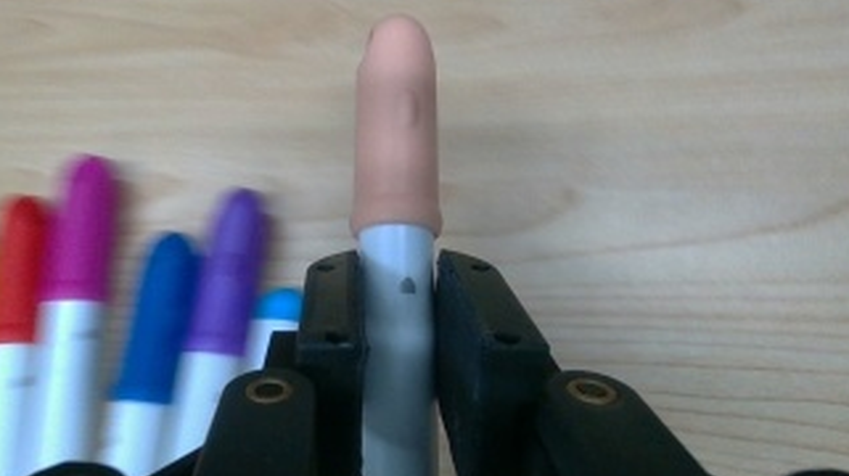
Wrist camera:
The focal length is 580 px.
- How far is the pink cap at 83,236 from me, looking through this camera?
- 6.4 in
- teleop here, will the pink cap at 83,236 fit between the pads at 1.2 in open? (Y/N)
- Y
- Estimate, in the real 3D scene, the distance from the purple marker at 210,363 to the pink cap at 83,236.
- 2.2 in
